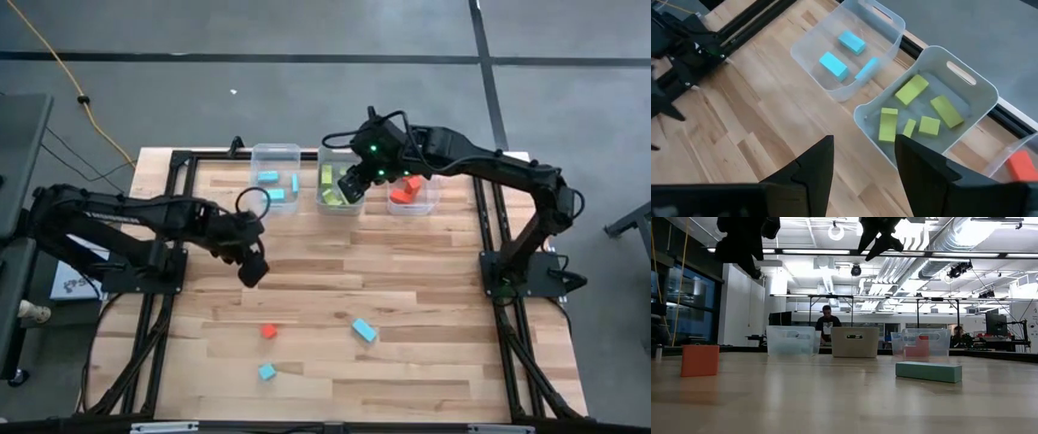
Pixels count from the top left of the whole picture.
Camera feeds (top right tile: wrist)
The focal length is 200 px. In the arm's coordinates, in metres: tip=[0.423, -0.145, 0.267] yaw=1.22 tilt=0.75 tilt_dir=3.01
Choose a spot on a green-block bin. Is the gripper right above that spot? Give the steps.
Green-block bin: pixel (965, 103)
Where the gripper would land: (884, 171)
Error right in the image: about 0.158 m
Error up in the image: about 0.119 m
Image right, in the arm's axes = (cos(yaw), sin(yaw)) = (cos(1.22), sin(1.22)) = (0.344, 0.939)
Image up, in the arm's axes = (-sin(yaw), cos(yaw)) = (-0.939, 0.344)
Move = error right * image right + error up * image up = 0.158 * (0.344, 0.939) + 0.119 * (-0.939, 0.344) = (-0.057, 0.189) m
Target = tip + move = (0.423, -0.145) + (-0.057, 0.189) = (0.366, 0.044) m
Length of the move = sqrt((-0.057)^2 + 0.189^2) = 0.197 m
Lined up (within 0.02 m)? 0.197 >= 0.02, so no
